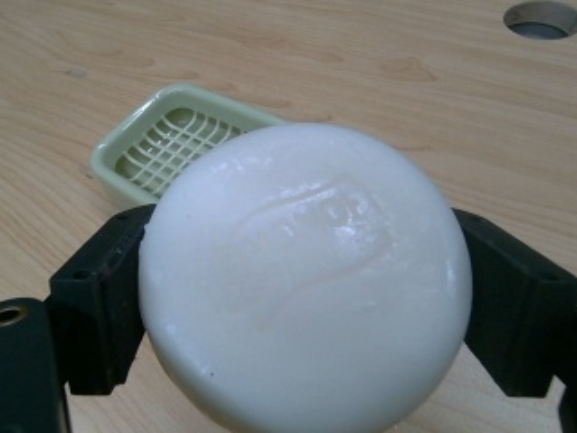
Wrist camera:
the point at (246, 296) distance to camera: 2.7 inches.
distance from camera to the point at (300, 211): 3.0 inches.
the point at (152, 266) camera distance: 2.9 inches.
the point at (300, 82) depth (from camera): 11.3 inches.
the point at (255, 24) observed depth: 13.3 inches.
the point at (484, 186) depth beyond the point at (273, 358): 6.1 inches.
